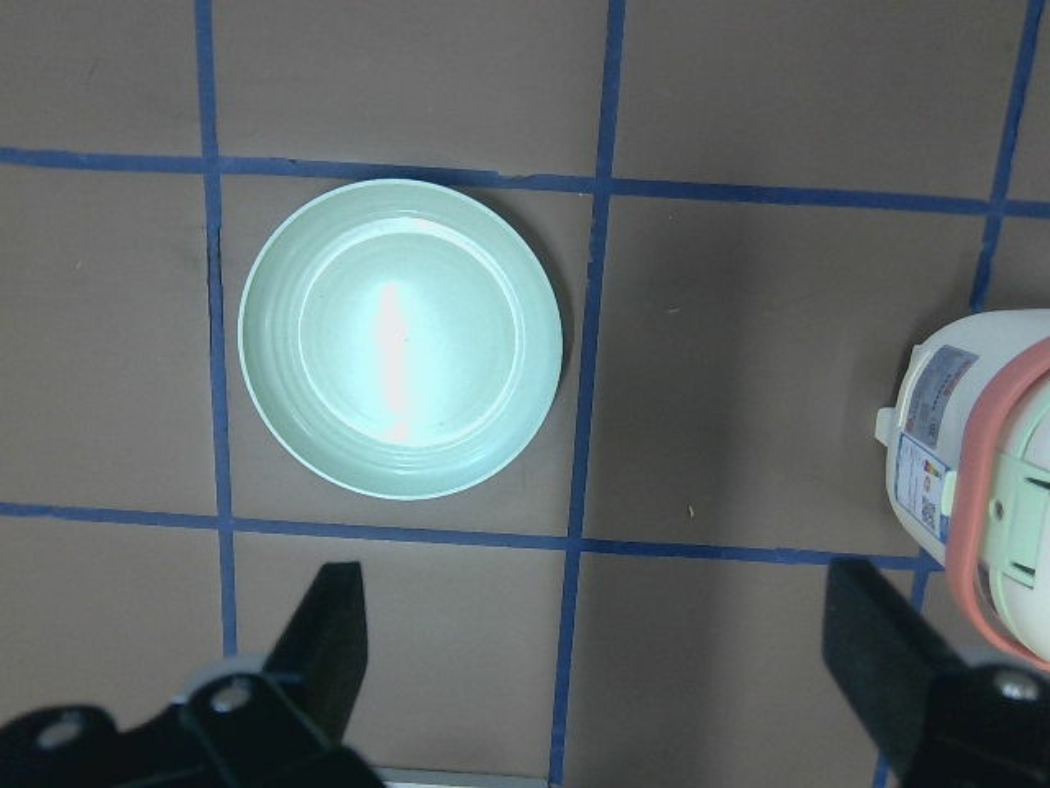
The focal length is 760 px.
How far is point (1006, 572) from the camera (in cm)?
33.5
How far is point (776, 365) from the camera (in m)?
0.489
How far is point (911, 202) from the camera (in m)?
0.470
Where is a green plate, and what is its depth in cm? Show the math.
Position in the image: (402, 337)
Edges: (241, 303), (559, 376)
Span in pixels = √((559 - 241)² + (376 - 303)²) = 326 px
Physical span ≈ 20.6 cm
Depth = focal length × physical span / span in pixels = 760 × 20.6 / 326 = 48.0 cm
